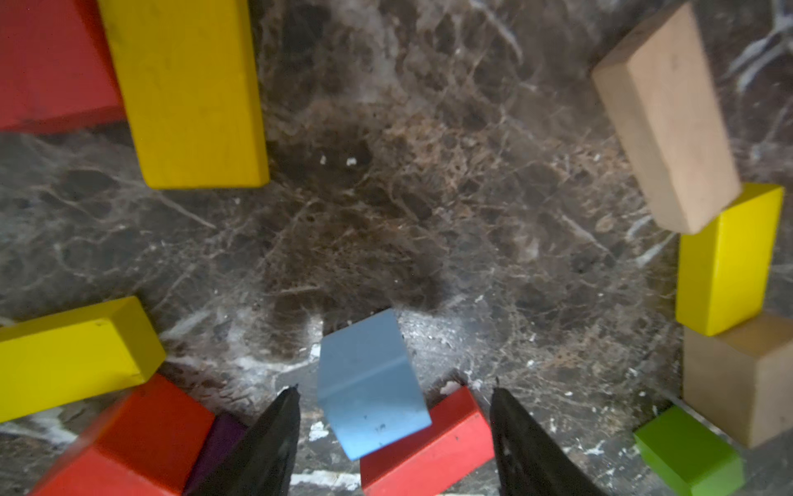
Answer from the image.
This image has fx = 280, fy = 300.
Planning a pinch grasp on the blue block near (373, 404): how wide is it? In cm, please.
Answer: 2.9 cm
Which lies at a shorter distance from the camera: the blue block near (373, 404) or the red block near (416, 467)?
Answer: the blue block
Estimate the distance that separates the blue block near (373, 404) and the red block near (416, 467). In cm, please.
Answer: 5.8 cm
